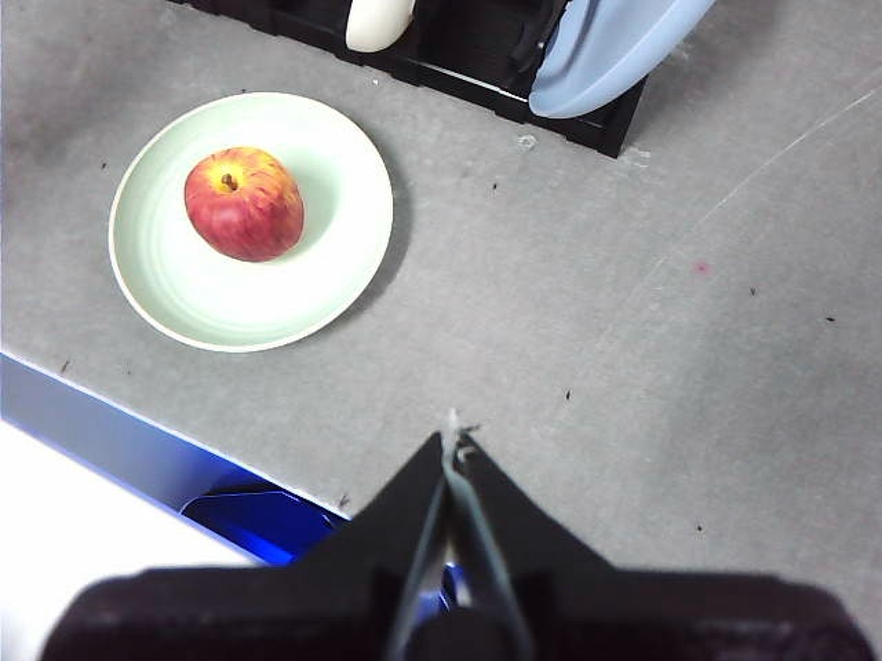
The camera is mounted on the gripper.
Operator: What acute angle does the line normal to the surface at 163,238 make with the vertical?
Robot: ~18 degrees
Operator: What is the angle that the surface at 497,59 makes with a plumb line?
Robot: ~88 degrees
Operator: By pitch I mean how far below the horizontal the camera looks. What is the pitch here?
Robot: ~73 degrees
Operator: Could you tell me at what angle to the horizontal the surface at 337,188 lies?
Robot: ~12 degrees
